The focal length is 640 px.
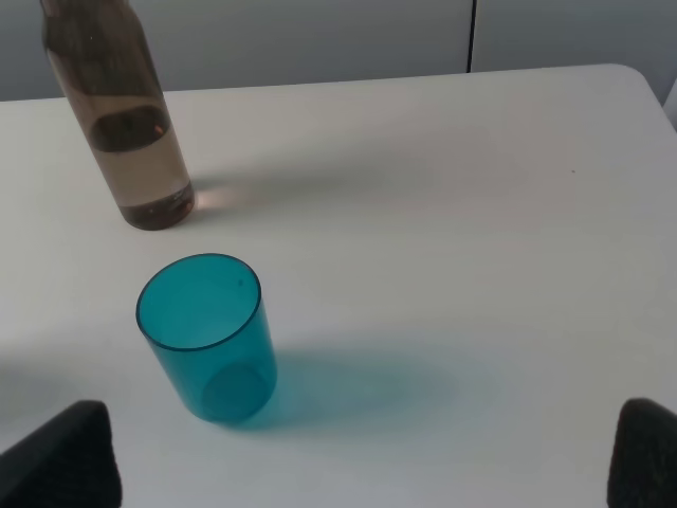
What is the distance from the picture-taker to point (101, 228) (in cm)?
52.3

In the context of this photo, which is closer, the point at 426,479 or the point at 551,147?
the point at 426,479

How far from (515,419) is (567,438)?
30 millimetres

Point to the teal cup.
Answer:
(208, 336)

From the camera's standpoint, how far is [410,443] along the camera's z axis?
0.381 metres

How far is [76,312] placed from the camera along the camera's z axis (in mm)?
464

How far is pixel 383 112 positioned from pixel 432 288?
0.222m

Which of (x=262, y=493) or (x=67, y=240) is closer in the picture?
(x=262, y=493)

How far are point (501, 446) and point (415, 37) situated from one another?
0.516 metres

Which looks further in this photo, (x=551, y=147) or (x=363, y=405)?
(x=551, y=147)

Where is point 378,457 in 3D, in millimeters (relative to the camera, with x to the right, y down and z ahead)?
(22, 117, 376)

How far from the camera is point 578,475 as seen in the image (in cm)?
36.3

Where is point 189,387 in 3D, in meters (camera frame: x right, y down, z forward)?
(-0.083, 0.073, 0.356)

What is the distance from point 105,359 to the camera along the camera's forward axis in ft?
1.429

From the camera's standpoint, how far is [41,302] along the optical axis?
0.473 metres

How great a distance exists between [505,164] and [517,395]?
0.743 ft

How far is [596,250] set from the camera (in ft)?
1.578

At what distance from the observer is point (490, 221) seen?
1.663ft
